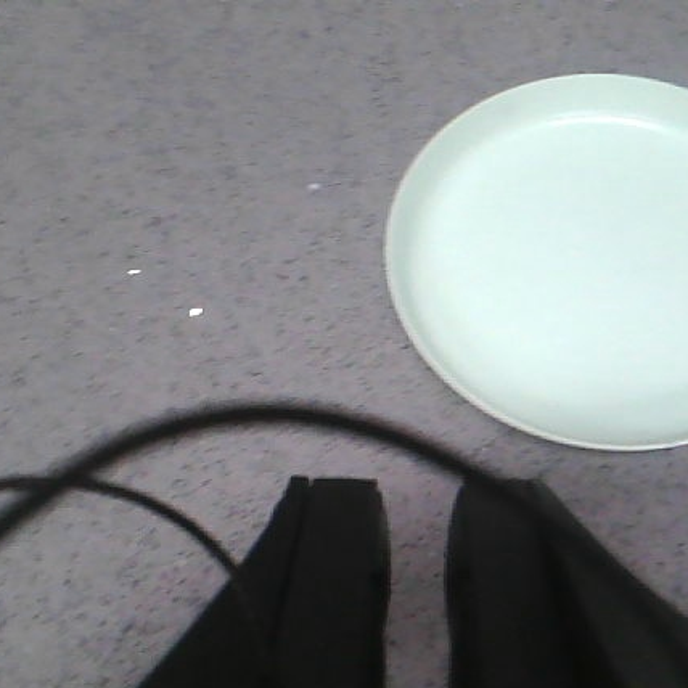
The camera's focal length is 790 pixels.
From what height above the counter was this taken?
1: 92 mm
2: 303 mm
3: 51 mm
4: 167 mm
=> 2
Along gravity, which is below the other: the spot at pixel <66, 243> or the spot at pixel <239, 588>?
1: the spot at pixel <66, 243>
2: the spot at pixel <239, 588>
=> 1
